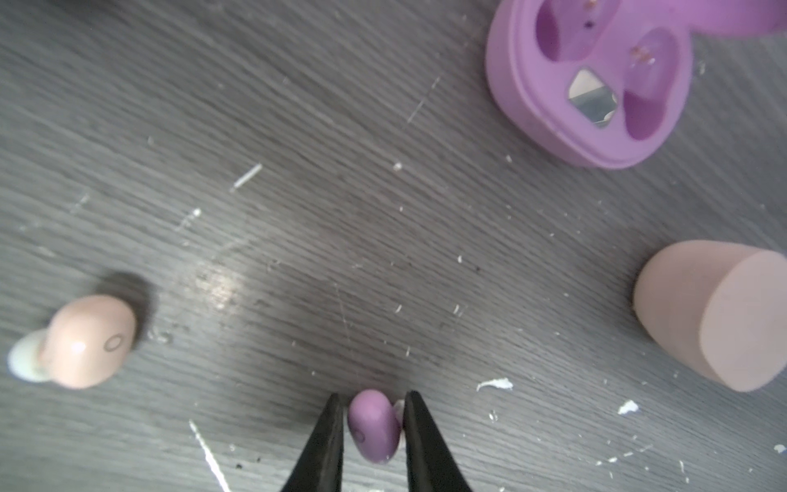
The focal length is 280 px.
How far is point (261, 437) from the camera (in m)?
0.10
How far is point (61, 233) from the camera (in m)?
0.07
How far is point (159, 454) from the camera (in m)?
0.09
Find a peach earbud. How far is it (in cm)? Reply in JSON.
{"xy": [75, 354], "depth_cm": 6.5}
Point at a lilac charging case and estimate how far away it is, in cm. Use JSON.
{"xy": [591, 64], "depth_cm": 6.8}
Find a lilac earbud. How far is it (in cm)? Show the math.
Position in the image: (373, 422)
Edge pixels: (352, 435), (396, 418)
Apparent span = sqrt((396 - 352)^2 + (435 - 418)^2) = 47 px
Actual span: about 1.6 cm
Distance = focal length * actual span / apparent span = 280 * 1.6 / 47 = 9.5 cm
